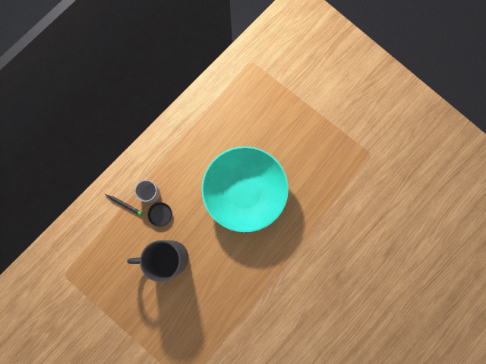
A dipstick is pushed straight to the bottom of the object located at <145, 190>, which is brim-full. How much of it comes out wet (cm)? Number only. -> 4.5
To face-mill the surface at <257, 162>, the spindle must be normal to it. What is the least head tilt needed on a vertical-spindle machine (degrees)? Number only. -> 50
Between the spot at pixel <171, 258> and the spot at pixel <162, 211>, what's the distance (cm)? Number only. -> 10.2
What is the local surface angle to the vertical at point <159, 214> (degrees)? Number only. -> 90
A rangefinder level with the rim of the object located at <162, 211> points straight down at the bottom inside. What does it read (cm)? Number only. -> 0.8
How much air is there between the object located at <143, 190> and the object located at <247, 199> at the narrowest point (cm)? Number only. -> 9.6
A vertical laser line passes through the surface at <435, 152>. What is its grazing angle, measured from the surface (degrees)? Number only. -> 90
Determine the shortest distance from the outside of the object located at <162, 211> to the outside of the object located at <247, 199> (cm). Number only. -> 8.7
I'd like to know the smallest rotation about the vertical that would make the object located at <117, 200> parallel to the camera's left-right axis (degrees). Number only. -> 28
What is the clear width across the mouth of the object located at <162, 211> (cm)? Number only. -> 5.1
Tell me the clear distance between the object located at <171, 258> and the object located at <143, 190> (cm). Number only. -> 8.7
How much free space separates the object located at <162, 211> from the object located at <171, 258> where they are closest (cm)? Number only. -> 3.2
